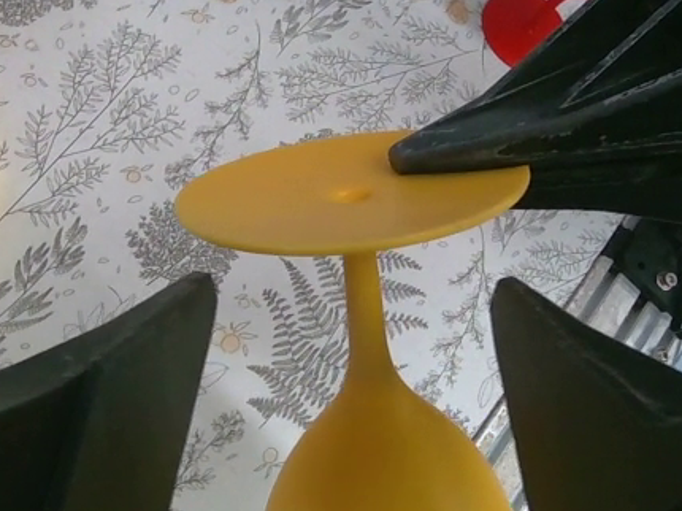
fingertips to the flower-printed table cover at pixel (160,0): 32.2 cm
